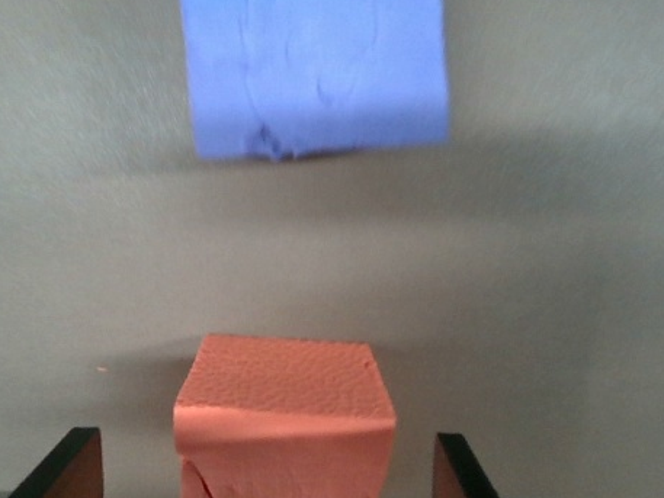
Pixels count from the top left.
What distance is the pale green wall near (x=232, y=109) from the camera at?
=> Not found.
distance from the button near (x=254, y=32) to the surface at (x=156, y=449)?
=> No button visible.
